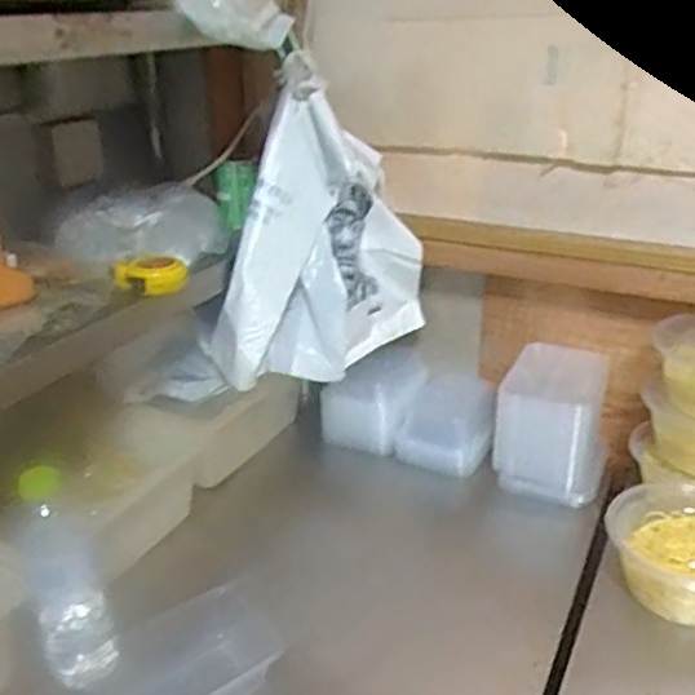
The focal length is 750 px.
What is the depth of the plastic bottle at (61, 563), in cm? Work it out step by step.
Edges: (35, 466), (89, 688)
Actual size ~ 21.2 cm
Apparent size = sqrt((89 - 35)**2 + (688 - 466)**2) = 228 px
Depth = focal length * actual size / apparent size = 750 * 21.2 / 228 = 69.7 cm
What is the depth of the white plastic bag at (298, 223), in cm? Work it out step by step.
Edges: (316, 76), (230, 385)
Actual size ~ 43.6 cm
Apparent size = sqrt((316 - 230)**2 + (385 - 76)**2) = 321 px
Depth = focal length * actual size / apparent size = 750 * 43.6 / 321 = 101.9 cm
